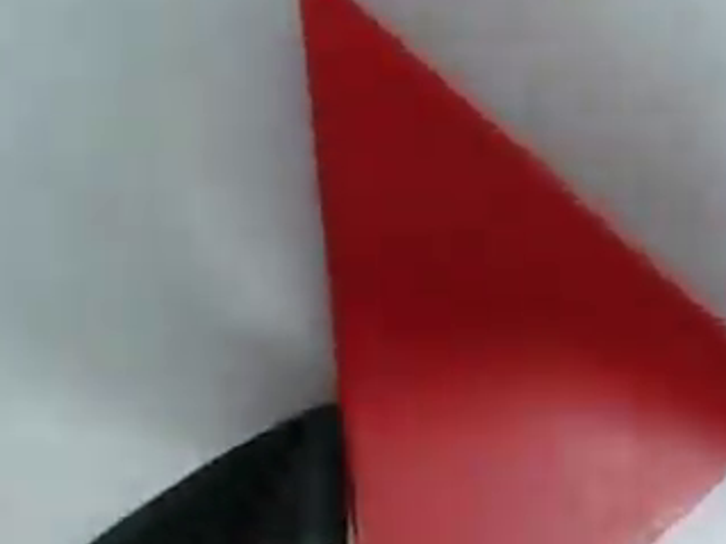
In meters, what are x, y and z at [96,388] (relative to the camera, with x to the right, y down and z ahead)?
(-0.030, 0.013, 0.119)

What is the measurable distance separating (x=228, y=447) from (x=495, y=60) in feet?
0.181

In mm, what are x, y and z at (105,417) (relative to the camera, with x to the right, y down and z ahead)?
(-30, 17, 121)

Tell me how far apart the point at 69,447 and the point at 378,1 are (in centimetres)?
6.5

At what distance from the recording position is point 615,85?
98 millimetres

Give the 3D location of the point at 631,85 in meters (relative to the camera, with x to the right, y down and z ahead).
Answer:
(0.026, -0.018, 0.098)

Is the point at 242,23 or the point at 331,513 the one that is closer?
the point at 242,23

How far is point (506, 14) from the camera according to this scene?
0.096 m

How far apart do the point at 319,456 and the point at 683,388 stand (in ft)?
0.133

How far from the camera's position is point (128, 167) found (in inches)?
4.19

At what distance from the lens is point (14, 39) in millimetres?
101

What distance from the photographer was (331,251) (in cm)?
10.8

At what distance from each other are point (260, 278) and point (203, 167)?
1.4 cm

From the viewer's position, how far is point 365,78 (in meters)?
0.100

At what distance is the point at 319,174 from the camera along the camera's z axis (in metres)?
0.105

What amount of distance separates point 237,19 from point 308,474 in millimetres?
49

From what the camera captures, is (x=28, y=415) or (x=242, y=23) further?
(x=28, y=415)

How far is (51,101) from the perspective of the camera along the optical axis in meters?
0.104

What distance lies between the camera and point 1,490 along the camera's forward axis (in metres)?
0.127
